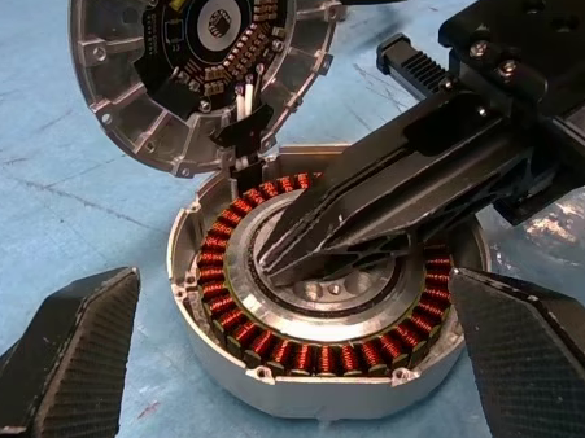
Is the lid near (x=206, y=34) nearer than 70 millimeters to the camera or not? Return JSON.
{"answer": false}

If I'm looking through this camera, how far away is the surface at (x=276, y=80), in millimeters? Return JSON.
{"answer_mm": 161}

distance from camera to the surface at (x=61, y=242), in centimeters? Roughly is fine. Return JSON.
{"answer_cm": 19}

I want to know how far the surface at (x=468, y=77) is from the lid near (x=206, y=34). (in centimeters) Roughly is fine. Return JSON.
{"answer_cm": 7}

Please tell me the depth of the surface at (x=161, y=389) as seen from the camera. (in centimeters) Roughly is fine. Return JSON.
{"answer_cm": 15}

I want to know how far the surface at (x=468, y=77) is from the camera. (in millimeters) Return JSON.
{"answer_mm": 136}

